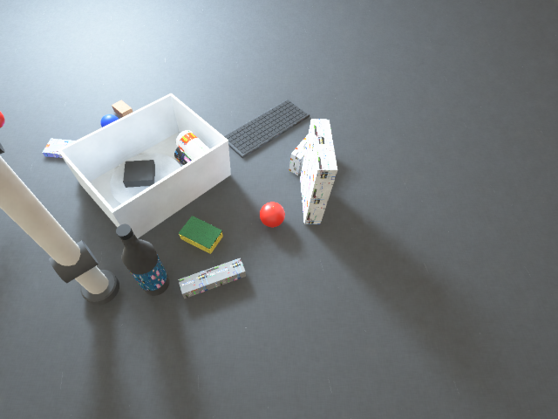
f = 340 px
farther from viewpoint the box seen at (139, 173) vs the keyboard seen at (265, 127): keyboard
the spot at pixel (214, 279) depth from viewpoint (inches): 37.7
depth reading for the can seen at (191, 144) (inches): 43.3
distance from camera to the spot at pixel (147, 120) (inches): 46.1
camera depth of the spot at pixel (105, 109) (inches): 53.5
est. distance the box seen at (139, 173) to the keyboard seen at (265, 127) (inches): 19.7
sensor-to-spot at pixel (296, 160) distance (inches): 46.4
